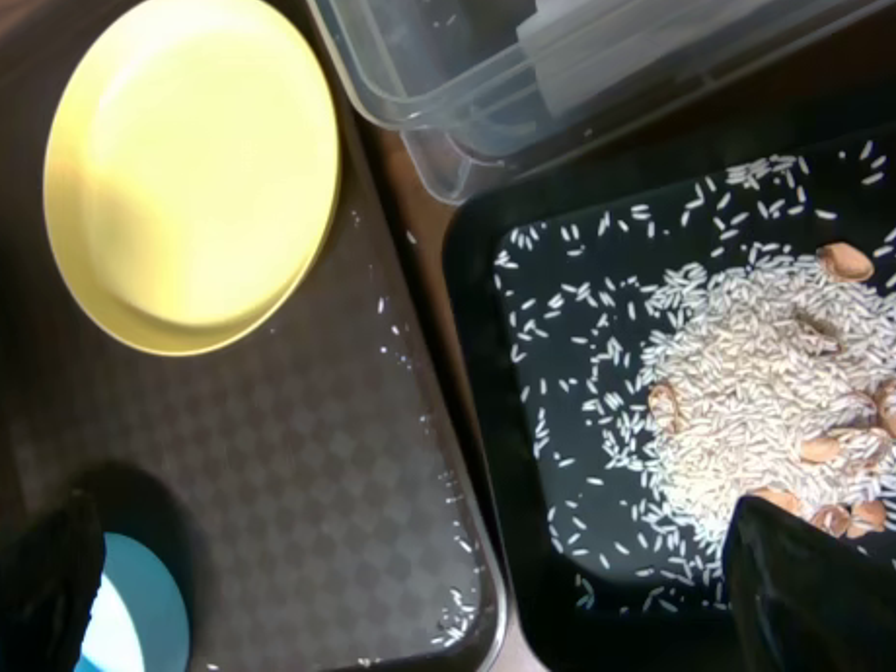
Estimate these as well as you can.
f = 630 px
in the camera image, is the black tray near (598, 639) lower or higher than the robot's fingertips In the camera image, the black tray near (598, 639) appears lower than the robot's fingertips.
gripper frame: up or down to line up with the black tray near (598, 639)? Shift down.
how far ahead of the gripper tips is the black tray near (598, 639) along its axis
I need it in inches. 4.1 in in the pointing direction.
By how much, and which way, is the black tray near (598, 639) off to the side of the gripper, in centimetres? From here, 7.7 cm right.
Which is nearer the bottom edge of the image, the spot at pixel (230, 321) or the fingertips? The fingertips are closer to the bottom edge than the spot at pixel (230, 321).
